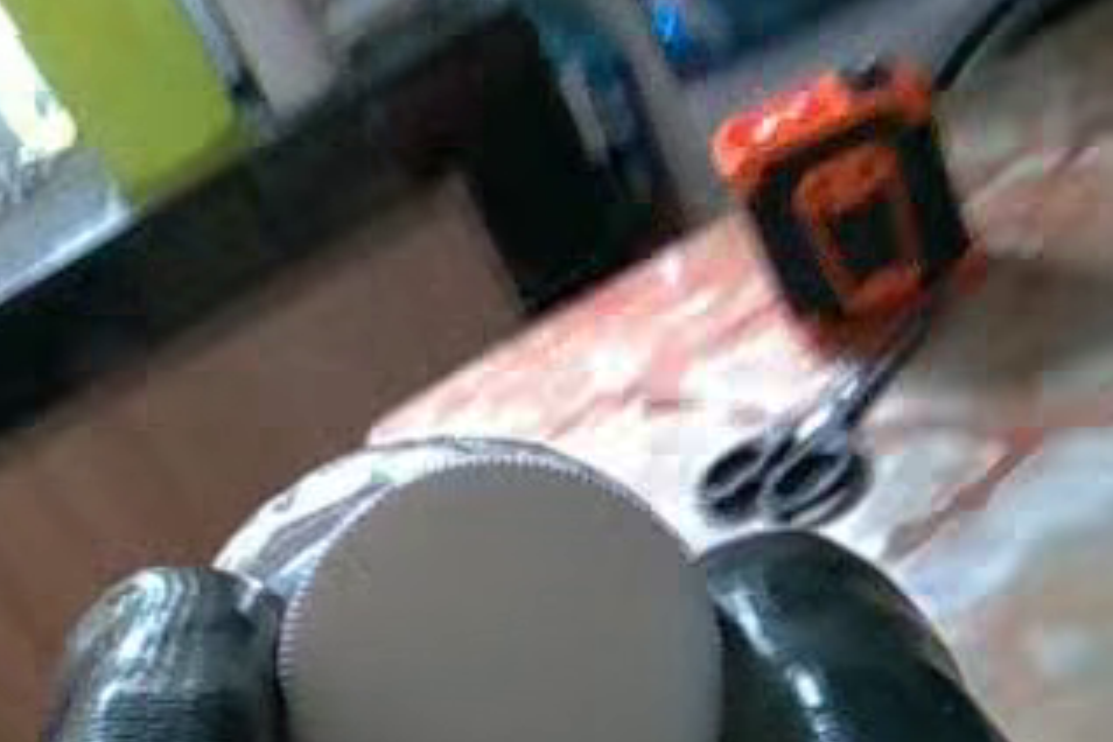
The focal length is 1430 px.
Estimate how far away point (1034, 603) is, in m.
0.399
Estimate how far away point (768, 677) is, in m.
0.084
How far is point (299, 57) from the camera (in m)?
1.015
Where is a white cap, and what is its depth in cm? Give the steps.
Position in the image: (498, 659)
Endpoints: (290, 706), (714, 659)
Span in pixels = sqrt((714 - 290)**2 + (706 - 659)**2) = 427 px
Actual span ~ 2.7 cm
Depth = focal length * actual span / span in pixels = 1430 * 2.7 / 427 = 9.0 cm
